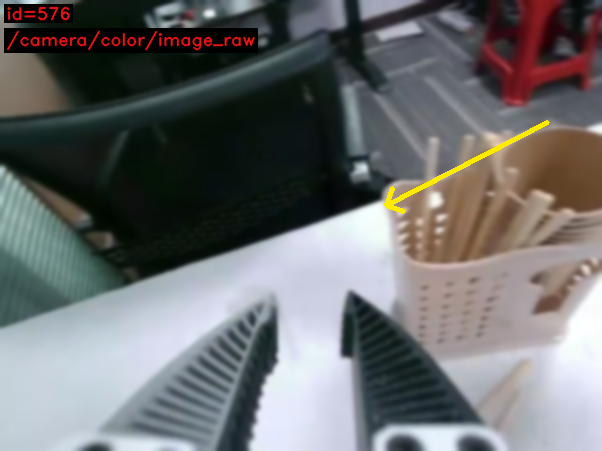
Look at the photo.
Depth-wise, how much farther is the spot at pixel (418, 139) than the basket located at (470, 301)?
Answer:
127.0 cm
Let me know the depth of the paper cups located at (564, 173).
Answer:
27.5 cm
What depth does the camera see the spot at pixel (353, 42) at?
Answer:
188.3 cm
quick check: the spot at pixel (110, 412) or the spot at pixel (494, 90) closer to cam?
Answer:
The spot at pixel (110, 412)
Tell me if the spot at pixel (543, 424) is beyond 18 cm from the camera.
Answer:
Yes
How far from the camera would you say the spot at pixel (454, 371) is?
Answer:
34.7 cm
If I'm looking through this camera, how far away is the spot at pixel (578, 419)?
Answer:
31.5 cm
